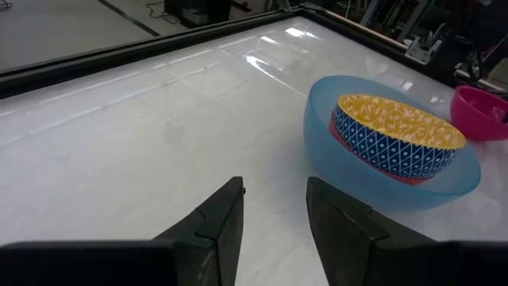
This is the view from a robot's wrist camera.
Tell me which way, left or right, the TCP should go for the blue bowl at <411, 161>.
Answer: right
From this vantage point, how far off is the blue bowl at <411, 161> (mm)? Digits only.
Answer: 213
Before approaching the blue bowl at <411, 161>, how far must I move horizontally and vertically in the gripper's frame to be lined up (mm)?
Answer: right: 120; down: 30
